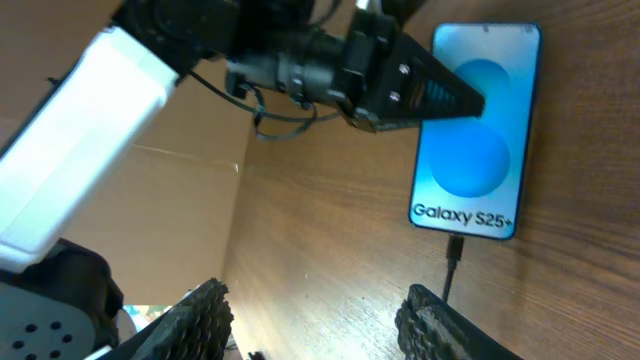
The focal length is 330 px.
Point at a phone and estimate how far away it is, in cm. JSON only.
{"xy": [472, 148], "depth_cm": 23.9}
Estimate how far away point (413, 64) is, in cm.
23.1
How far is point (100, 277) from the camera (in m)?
0.287
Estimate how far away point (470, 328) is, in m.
0.064
